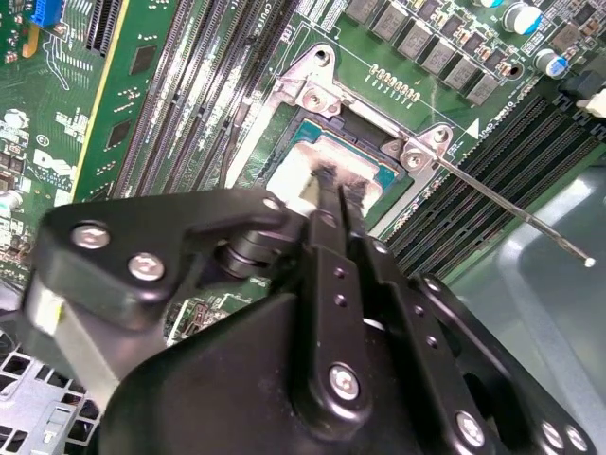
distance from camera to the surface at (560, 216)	16.4 cm.
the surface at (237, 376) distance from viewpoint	6.1 cm.
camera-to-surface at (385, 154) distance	15.2 cm.
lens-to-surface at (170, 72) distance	13.4 cm.
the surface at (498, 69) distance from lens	13.2 cm.
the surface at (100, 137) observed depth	12.4 cm.
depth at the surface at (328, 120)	14.3 cm.
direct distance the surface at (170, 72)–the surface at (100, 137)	3.4 cm.
